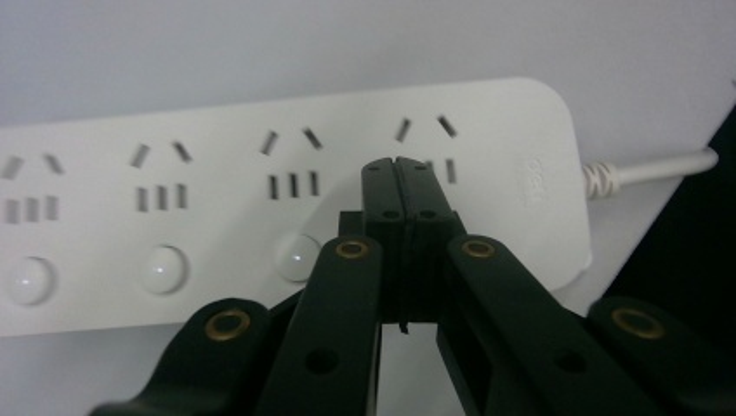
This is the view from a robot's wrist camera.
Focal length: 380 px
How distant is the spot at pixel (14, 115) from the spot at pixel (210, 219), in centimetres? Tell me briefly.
11.4 centimeters or so.

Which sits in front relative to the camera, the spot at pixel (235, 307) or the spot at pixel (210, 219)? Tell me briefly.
The spot at pixel (235, 307), I think.

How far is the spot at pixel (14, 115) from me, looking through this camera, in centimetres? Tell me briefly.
Its depth is about 15.7 centimeters.

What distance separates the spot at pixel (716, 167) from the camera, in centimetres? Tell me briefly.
Roughly 14.4 centimeters from the viewpoint.

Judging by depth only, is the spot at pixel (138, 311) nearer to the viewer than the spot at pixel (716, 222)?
Yes.

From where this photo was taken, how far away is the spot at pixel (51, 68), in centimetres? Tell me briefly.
Roughly 15.9 centimeters.

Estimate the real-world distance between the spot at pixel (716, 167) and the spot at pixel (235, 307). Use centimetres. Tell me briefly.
17.9 centimeters

